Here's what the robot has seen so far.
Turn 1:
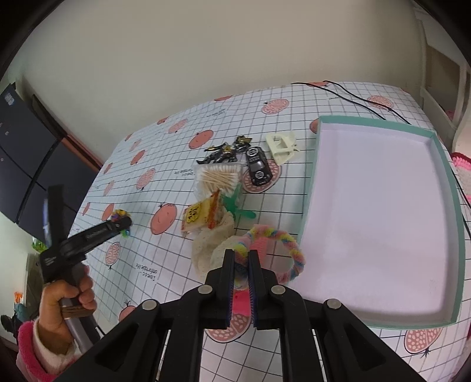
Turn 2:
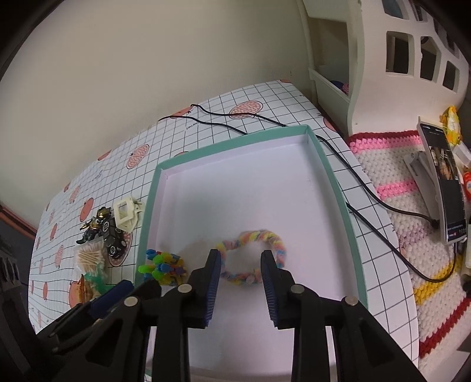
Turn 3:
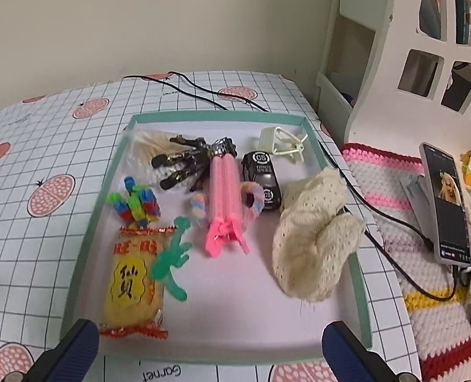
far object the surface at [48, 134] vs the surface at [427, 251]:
surface at [48, 134]
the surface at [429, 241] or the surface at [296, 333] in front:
surface at [296, 333]
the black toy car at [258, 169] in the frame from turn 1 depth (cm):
26
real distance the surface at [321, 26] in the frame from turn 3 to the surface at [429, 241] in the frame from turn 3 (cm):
49
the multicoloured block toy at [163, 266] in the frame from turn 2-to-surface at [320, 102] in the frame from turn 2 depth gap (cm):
25
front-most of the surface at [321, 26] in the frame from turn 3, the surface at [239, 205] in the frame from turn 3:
surface at [239, 205] in the frame from turn 3
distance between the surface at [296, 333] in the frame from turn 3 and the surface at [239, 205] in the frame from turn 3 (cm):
11
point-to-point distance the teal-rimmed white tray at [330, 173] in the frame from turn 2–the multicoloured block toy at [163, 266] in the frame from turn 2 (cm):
19
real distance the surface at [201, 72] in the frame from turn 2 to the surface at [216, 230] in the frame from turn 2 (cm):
40
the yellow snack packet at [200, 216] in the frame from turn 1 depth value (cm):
22
